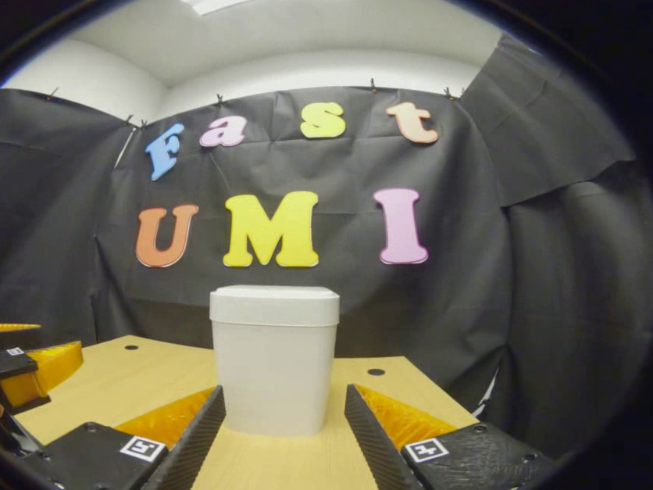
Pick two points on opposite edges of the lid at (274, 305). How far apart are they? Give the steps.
Physical size ≈ 19.1 cm
Edges: (210, 304), (338, 307)
Size in pixels = √((338 - 210)² + (307 - 304)²) = 128 px
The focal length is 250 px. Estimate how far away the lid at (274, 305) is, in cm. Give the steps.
Distance = focal length · physical size / size in pixels = 250 · 19.1 / 128 = 37.3 cm
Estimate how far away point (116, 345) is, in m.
0.759
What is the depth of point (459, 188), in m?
0.710
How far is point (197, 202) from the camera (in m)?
0.938
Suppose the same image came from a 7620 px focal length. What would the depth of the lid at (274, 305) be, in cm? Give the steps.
Distance = focal length · physical size / size in pixels = 7620 · 19.1 / 128 = 1137.0 cm
